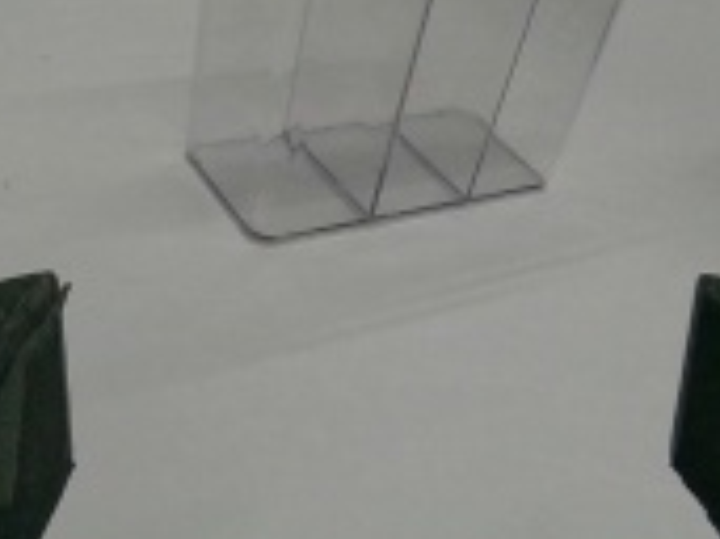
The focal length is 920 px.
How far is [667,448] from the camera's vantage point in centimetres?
25.7

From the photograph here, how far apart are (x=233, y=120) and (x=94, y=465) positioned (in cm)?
11.9

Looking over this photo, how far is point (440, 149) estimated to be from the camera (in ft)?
0.998

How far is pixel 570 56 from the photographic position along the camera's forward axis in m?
0.310

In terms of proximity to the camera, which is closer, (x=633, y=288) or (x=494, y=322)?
(x=494, y=322)

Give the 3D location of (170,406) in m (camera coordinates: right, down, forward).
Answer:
(-0.048, 0.035, 0.228)

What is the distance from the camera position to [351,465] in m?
0.226

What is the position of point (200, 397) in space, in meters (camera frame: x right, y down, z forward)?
(-0.041, 0.033, 0.232)

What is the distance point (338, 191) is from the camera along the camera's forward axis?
0.959ft

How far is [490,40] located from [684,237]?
118 mm

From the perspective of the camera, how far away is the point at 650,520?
0.770ft

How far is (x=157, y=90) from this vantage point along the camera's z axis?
352 mm

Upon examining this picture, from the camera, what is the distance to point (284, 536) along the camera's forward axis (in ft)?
0.672

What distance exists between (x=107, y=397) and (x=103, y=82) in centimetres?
16.7

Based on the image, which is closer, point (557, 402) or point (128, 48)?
point (557, 402)

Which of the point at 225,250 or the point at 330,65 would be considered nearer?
the point at 330,65

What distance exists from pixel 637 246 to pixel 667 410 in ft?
0.277
